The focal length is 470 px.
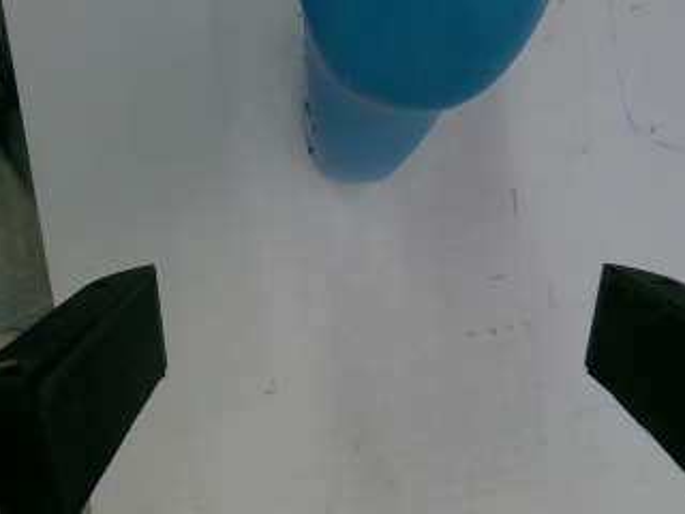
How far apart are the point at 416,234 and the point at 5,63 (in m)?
0.374

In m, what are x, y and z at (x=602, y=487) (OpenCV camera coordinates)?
(0.138, 0.122, 0.248)

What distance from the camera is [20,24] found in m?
0.222

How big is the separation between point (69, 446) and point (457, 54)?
0.296 feet

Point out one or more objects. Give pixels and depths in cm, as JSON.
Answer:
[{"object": "bottle", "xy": [405, 80], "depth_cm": 8.9}]

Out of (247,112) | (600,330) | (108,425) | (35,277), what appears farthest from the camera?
(35,277)

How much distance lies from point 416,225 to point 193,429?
154mm

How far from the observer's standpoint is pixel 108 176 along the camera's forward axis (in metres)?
0.228

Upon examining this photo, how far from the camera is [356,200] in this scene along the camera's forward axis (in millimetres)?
235

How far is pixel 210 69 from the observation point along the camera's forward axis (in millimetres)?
228

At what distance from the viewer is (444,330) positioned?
0.241 metres

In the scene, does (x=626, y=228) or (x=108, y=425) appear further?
(x=626, y=228)

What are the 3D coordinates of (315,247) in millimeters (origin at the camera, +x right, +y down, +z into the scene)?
(-14, -5, 235)

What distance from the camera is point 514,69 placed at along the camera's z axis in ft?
0.778

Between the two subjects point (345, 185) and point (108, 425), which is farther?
point (345, 185)

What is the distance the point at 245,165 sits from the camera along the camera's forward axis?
23.1 cm

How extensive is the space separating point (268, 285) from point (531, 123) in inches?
6.21

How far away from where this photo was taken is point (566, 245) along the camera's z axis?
0.795 ft
